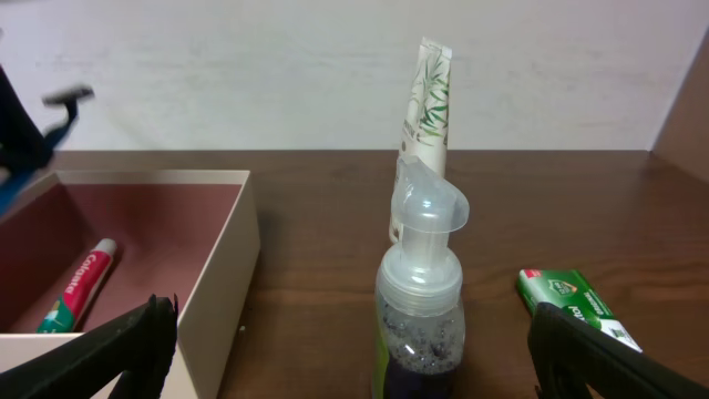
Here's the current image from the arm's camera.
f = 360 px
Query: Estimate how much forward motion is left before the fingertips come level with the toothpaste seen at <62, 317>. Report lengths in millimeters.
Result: 146
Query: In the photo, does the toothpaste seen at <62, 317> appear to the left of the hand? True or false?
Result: true
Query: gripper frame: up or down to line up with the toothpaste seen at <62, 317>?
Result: down
